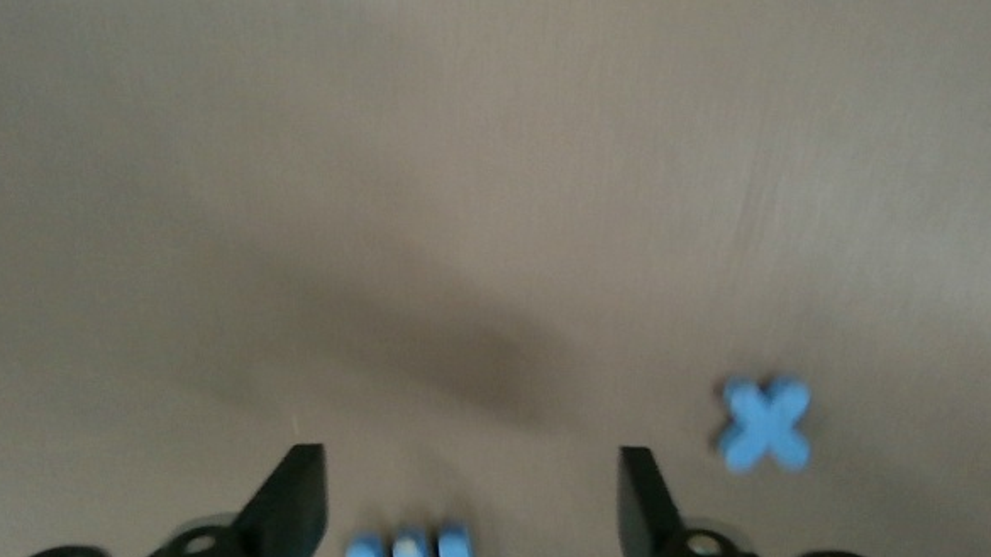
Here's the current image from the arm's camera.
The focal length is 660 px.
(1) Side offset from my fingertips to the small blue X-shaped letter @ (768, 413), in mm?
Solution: right 83
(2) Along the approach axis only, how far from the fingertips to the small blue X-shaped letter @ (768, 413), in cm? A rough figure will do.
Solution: 2
